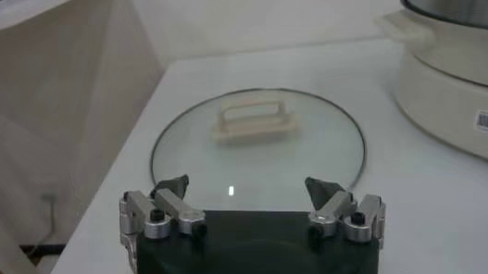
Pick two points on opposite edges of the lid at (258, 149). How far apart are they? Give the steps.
Actual size ≈ 27.7 cm
Edge pixels: (153, 149), (365, 149)
Size in pixels = 365 − 153 = 212 px
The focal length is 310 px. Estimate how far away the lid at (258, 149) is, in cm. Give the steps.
Depth = focal length × actual size / size in pixels = 310 × 27.7 / 212 = 40.5 cm
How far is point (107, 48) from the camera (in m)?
0.69
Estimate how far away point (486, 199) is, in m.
0.29
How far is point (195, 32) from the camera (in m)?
0.66
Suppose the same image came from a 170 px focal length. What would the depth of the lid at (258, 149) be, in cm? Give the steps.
Depth = focal length × actual size / size in pixels = 170 × 27.7 / 212 = 22.2 cm
